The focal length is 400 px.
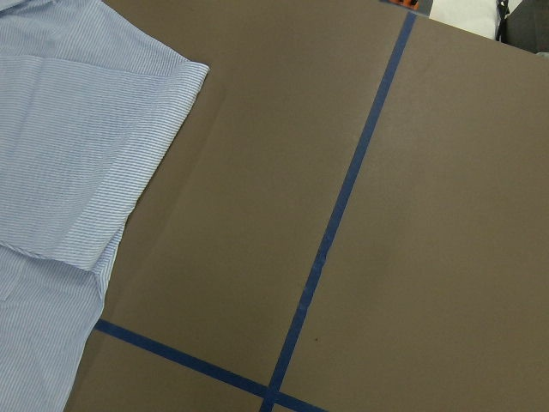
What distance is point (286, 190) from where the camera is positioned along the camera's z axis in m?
0.38

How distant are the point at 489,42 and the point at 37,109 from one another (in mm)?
464

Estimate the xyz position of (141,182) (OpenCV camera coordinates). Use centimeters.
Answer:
(-12.1, -2.0, 35.9)

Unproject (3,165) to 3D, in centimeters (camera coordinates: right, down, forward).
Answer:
(-26.1, -3.8, 37.8)

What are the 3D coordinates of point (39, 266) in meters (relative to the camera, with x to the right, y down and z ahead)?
(-0.215, 0.056, 0.360)

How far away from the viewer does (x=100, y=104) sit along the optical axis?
393 millimetres

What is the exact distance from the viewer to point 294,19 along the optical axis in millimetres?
415

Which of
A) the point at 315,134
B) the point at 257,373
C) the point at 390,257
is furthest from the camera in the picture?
the point at 315,134

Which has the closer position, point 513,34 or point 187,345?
point 187,345

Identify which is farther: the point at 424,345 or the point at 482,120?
the point at 482,120

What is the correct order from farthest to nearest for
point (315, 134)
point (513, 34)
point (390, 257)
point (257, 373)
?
1. point (513, 34)
2. point (315, 134)
3. point (390, 257)
4. point (257, 373)

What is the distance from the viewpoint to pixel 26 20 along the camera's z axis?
408 millimetres

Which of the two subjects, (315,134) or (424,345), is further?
(315,134)

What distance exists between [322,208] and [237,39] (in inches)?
7.73

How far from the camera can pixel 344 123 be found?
392mm

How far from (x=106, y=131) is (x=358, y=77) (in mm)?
256

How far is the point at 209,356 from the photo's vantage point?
13.61 inches

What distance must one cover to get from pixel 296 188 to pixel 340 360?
0.524 feet

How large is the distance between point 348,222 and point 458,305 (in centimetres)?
12.3

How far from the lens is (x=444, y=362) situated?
1.141ft

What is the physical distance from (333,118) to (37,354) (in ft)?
1.13

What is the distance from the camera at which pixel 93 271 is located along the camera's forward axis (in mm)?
356

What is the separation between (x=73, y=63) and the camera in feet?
1.31
